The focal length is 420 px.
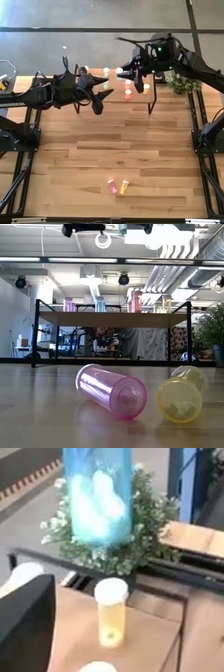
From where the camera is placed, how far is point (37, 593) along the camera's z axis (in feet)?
0.30

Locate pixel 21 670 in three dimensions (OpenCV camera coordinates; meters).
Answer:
(-0.017, 0.020, 0.079)

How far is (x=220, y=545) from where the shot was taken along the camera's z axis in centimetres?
76.3

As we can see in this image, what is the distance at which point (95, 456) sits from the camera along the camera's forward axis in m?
0.12

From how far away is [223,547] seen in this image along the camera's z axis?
29.86 inches

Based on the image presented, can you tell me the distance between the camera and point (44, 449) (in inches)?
133.78

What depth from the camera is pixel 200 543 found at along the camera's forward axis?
30.34 inches

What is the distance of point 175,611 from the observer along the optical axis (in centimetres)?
62.9

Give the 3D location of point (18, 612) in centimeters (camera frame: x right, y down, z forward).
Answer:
(-1.8, 1.0, 8.2)

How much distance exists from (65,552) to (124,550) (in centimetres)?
7.8

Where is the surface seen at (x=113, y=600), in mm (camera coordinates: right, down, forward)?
(1, 35, 361)

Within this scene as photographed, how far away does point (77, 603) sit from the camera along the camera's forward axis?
431mm

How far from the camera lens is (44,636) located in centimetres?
9.5
